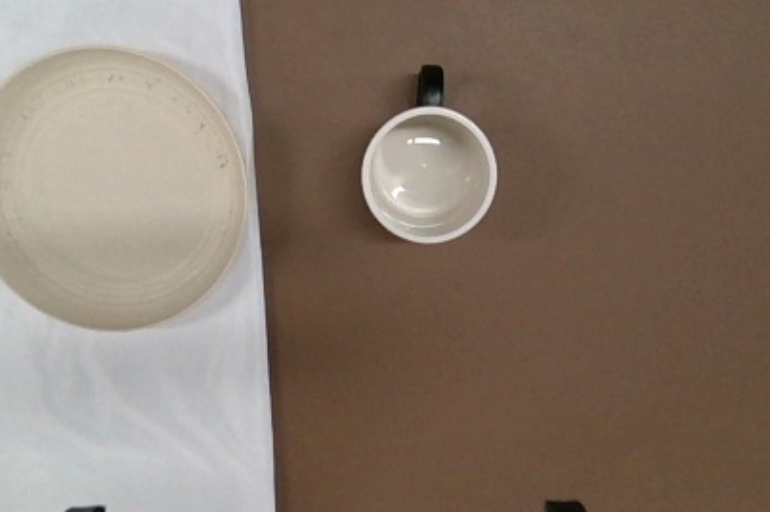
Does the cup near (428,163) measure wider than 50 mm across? yes
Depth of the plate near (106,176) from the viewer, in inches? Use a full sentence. The plate near (106,176) lies at roughly 23.7 in from the camera.
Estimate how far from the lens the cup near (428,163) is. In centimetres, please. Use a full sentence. The camera is separated from the cup near (428,163) by 60.2 cm.
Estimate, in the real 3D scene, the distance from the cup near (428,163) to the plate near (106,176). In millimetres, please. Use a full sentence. The straight-line distance between the cup near (428,163) and the plate near (106,176) is 264 mm.
